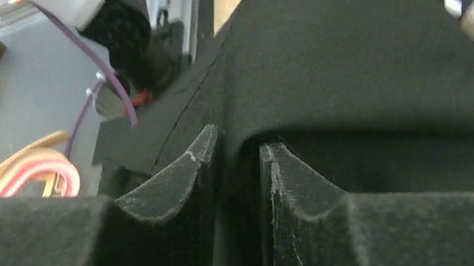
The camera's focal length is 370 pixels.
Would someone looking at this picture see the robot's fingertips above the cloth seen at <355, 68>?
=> No.
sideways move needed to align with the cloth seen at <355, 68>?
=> Roughly 1.9 inches to the right for the cloth seen at <355, 68>.
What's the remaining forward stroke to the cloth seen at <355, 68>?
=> 0.8 inches in the pointing direction.
